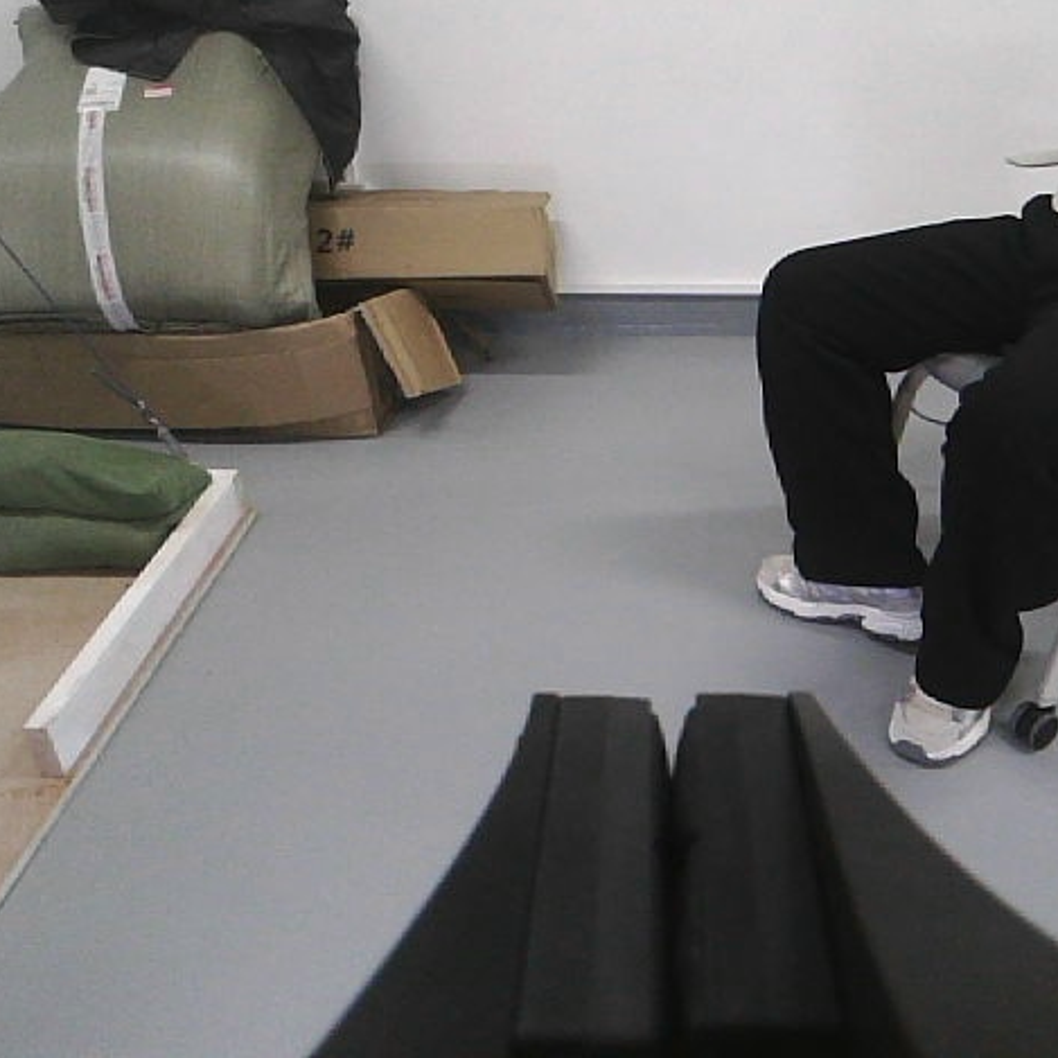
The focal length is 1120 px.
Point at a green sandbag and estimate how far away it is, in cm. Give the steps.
Position in the image: (3, 470)
Opposite edges: (77, 516), (81, 437)
Span in pixels = √((81 − 77)² + (516 − 437)²) = 79 px
True span ≈ 12.5 cm
Depth = focal length × true span / span in pixels = 1120 × 12.5 / 79 = 177.2 cm
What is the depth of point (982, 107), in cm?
236.7
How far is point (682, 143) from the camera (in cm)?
242.8
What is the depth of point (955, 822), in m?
1.313
